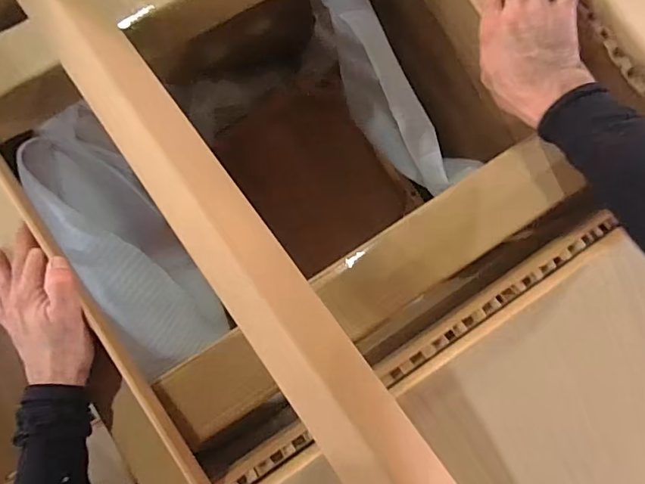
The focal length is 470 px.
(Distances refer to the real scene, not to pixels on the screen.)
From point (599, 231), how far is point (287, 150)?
2.075 ft

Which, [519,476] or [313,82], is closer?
[519,476]

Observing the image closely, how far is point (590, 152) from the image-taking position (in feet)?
1.296

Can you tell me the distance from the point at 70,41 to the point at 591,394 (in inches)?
24.33

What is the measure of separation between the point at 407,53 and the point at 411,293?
504 mm

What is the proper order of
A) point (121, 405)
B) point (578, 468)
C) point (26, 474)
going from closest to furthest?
point (26, 474), point (121, 405), point (578, 468)

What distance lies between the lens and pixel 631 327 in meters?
0.447

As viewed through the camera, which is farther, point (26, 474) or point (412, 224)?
point (412, 224)

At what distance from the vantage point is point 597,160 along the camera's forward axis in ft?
1.278

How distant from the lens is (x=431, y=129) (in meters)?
0.611

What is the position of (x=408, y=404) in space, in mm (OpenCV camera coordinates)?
(74, 141, 407)

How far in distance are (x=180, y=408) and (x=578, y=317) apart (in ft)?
1.265

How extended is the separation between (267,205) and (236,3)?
0.441m

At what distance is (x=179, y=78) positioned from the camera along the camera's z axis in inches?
30.70

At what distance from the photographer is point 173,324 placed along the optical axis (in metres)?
0.567

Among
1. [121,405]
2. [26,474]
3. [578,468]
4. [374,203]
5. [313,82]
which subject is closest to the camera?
[26,474]

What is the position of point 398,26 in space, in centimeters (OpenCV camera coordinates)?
(13.0, -36.7, 80.6)

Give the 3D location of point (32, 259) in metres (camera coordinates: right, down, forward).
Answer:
(-0.258, 0.015, 0.420)

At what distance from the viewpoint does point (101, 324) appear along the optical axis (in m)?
0.418

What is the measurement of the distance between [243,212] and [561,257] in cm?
30.2

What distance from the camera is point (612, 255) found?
42.3 cm

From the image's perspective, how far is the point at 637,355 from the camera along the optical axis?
46.0 centimetres

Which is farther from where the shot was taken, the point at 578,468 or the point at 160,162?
the point at 578,468
